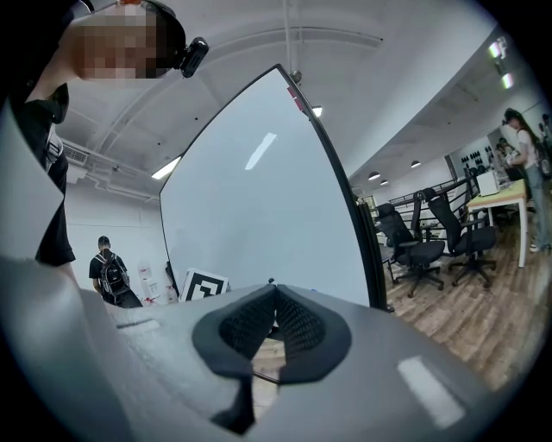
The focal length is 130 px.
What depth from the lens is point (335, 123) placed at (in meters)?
2.330

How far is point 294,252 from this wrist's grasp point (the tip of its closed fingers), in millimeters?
227

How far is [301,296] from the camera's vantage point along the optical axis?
8.2cm

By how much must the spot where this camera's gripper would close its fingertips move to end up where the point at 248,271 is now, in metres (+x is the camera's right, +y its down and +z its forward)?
(-0.085, 0.114, 0.299)

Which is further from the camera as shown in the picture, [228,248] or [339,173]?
[228,248]

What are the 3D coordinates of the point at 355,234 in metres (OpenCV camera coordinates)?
(0.169, 0.029, 0.253)

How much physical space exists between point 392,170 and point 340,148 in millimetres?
1882

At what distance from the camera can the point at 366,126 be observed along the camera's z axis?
2.074 meters

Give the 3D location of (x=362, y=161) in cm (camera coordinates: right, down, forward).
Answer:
(196.9, -135.1, 252.2)

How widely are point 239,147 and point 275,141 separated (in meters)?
0.140

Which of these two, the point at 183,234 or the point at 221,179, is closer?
the point at 221,179

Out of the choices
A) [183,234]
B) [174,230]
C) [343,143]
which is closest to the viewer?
[183,234]

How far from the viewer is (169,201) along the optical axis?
0.734 m

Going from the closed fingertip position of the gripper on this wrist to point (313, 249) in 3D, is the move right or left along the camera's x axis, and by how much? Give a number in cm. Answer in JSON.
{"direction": "right", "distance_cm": 9.5}

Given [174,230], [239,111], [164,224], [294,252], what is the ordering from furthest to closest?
[164,224] → [174,230] → [239,111] → [294,252]

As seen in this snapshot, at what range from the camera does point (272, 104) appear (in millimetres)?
326

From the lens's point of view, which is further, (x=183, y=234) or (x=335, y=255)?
(x=183, y=234)

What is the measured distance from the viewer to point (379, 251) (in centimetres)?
22.9

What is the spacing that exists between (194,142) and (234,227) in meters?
0.525

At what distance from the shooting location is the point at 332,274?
0.922 feet

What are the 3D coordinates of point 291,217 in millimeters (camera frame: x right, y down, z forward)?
(38, -9, 323)

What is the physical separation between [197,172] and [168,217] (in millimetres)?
489

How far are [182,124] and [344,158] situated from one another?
364.5 centimetres

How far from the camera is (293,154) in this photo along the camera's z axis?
0.310 meters

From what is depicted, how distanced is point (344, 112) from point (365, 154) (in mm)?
1031

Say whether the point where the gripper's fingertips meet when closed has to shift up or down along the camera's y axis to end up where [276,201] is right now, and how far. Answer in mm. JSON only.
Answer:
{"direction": "up", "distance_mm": 104}

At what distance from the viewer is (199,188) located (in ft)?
1.711
